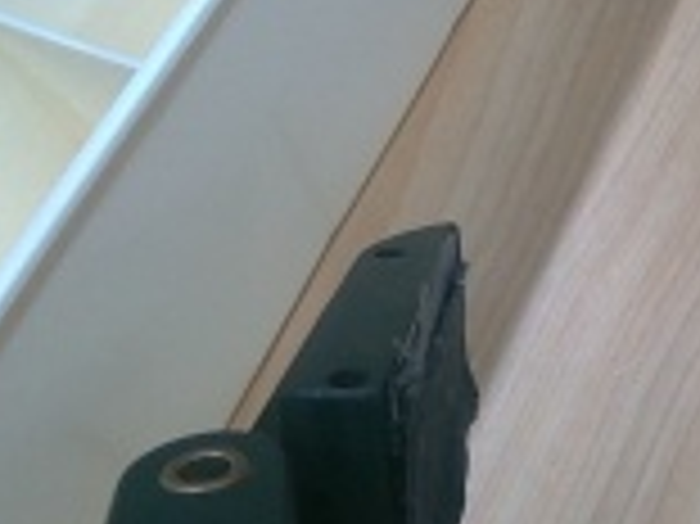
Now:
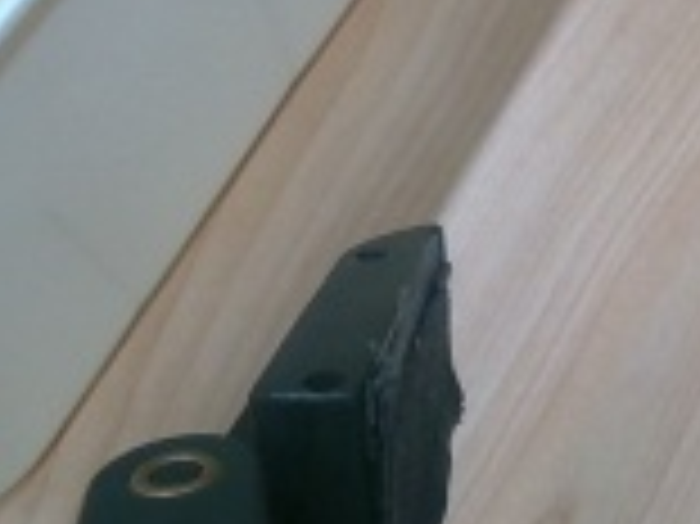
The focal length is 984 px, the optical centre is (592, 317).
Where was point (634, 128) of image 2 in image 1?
[695, 261]
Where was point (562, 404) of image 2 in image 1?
out of view
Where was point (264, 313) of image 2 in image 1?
hidden
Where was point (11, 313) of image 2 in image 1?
out of view
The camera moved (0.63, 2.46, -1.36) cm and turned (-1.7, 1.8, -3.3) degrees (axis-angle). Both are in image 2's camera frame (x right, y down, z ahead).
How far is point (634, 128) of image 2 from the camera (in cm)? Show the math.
Same point in image 1: (695, 261)
Lens distortion: small
Corrected for the turn = (695, 261) rotated by (1.7, -1.8, 3.3) degrees = (668, 237)
Parallax in y = 237 - 128 = 109 px
Pixels from centre = 237 - 317 = -80 px
Depth = (focal length * move down - pixels from centre * move ahead) / parallax = (984 * 2.46 - (-80) * (-1.36)) / 109 = (2420.64 - 108.8) / 109 = 2311.84 / 109 = 21.2 cm
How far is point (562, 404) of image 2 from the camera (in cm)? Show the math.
Same point in image 1: out of view, so can't triangulate
Estimated depth ≈ 18.8 cm
